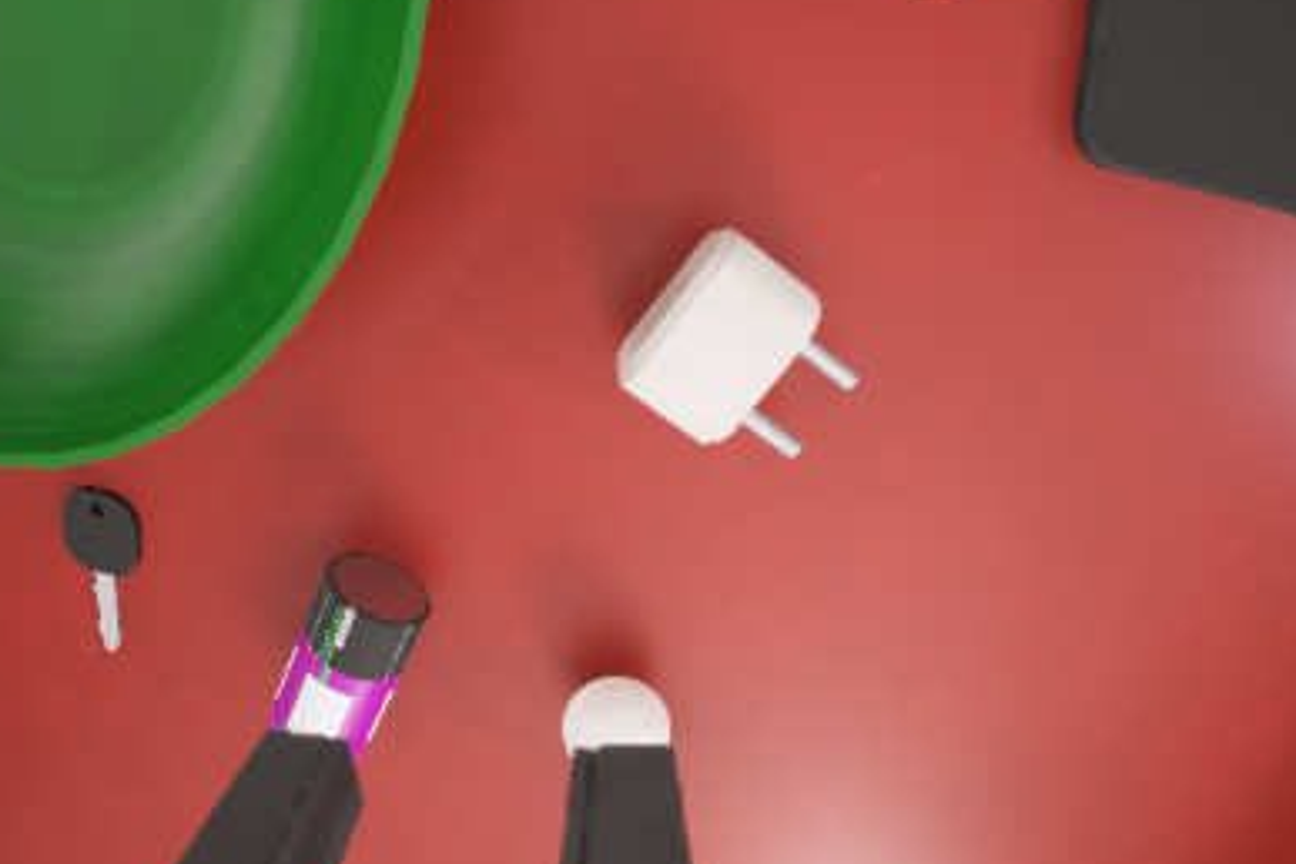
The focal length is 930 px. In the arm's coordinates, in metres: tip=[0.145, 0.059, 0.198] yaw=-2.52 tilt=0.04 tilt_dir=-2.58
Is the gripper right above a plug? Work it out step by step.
Plug: at (725, 343)
Where the gripper would land: (545, 396)
Error right in the picture ≈ 0.037 m
Error up in the picture ≈ 0.018 m
Picture right, in the arm's axes = (cos(yaw), sin(yaw)) = (cos(-2.52), sin(-2.52)) = (-0.813, -0.582)
Picture up, in the arm's axes = (-sin(yaw), cos(yaw)) = (0.582, -0.813)
Move = error right · picture right + error up · picture up = 0.037 · (-0.813, -0.582) + 0.018 · (0.582, -0.813) = (-0.020, -0.036) m
Target = tip + move = (0.145, 0.059) + (-0.020, -0.036) = (0.125, 0.023) m
Length of the move = √((-0.020)² + (-0.036)²) = 0.041 m
Lined up (within 0.02 m)? 0.041 ≥ 0.02, so no
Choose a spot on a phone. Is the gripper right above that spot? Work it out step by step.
Phone: at (1287, 68)
Where the gripper would land: (545, 396)
Error right in the picture ≈ 0.178 m
Error up in the picture ≈ 0.080 m
Picture right, in the arm's axes = (cos(yaw), sin(yaw)) = (cos(-2.52), sin(-2.52)) = (-0.813, -0.582)
Picture up, in the arm's axes = (-sin(yaw), cos(yaw)) = (0.582, -0.813)
Move = error right · picture right + error up · picture up = 0.178 · (-0.813, -0.582) + 0.080 · (0.582, -0.813) = (-0.098, -0.169) m
Target = tip + move = (0.145, 0.059) + (-0.098, -0.169) = (0.047, -0.110) m
Length of the move = √((-0.098)² + (-0.169)²) = 0.195 m
Lined up (within 0.02 m)? 0.195 ≥ 0.02, so no
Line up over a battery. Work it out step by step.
Battery: at (353, 651)
Where the gripper would land: (545, 396)
Error right in the picture ≈ -0.044 m
Error up in the picture ≈ -0.050 m
Picture right, in the arm's axes = (cos(yaw), sin(yaw)) = (cos(-2.52), sin(-2.52)) = (-0.813, -0.582)
Picture up, in the arm's axes = (-sin(yaw), cos(yaw)) = (0.582, -0.813)
Move = error right · picture right + error up · picture up = -0.044 · (-0.813, -0.582) + (-0.050) · (0.582, -0.813) = (0.007, 0.066) m
Target = tip + move = (0.145, 0.059) + (0.007, 0.066) = (0.152, 0.125) m
Length of the move = √(0.007² + 0.066²) = 0.066 m
Lined up before the move (within 0.02 m)? 0.066 ≥ 0.02, so no
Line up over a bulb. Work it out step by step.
Bulb: at (614, 714)
Where the gripper would land: (545, 396)
Error right in the picture ≈ 0.013 m
Error up in the picture ≈ -0.071 m
Picture right, in the arm's axes = (cos(yaw), sin(yaw)) = (cos(-2.52), sin(-2.52)) = (-0.813, -0.582)
Picture up, in the arm's axes = (-sin(yaw), cos(yaw)) = (0.582, -0.813)
Move = error right · picture right + error up · picture up = 0.013 · (-0.813, -0.582) + (-0.071) · (0.582, -0.813) = (-0.052, 0.050) m
Target = tip + move = (0.145, 0.059) + (-0.052, 0.050) = (0.093, 0.109) m
Length of the move = √((-0.052)² + 0.050²) = 0.072 m
Lined up before the move (within 0.02 m)? 0.072 ≥ 0.02, so no
